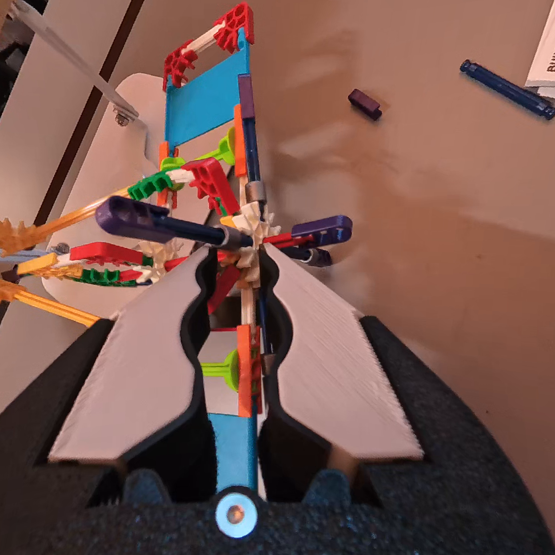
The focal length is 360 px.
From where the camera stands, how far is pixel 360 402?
0.07m

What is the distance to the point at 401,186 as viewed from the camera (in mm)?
222

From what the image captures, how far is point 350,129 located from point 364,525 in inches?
9.14

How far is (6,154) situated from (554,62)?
51.3 cm

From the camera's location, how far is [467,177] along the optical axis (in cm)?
20.9

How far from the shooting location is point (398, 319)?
211 millimetres

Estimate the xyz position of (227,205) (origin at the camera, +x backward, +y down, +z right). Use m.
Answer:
(-0.148, -0.029, -0.022)

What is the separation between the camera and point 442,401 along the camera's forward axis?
75 mm

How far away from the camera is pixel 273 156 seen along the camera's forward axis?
260 mm

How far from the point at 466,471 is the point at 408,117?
21.3 cm

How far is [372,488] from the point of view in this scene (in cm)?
6.0

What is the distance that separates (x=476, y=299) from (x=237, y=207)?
0.14 m

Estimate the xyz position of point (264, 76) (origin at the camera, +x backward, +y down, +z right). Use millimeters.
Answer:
(-274, -151, -12)

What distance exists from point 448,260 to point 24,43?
8.382 ft

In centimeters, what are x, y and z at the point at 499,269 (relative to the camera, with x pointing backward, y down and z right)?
(-19.6, -0.4, 11.3)

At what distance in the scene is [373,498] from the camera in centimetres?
6.0

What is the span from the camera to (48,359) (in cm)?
32.4
